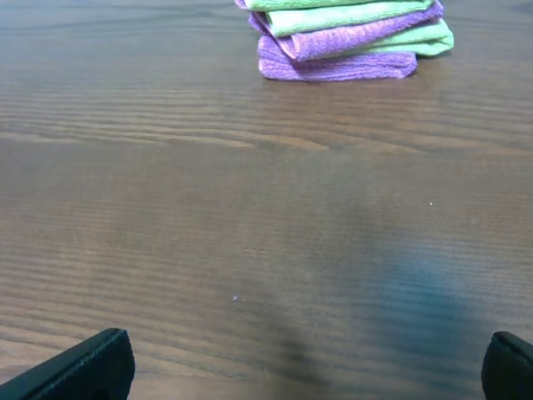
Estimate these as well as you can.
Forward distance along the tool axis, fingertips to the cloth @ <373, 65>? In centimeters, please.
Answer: 31.4 cm
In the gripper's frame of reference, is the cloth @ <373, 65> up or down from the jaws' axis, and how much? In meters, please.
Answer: Up by 0.039 m
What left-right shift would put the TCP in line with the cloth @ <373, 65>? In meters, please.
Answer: Right by 0.066 m
